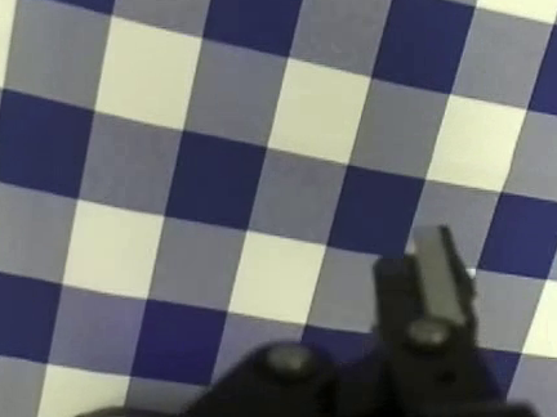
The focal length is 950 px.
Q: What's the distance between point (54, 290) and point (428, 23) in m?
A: Roughly 0.217 m in a straight line.
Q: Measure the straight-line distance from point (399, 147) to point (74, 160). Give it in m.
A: Roughly 0.152 m.
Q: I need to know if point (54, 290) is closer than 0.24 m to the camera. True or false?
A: false
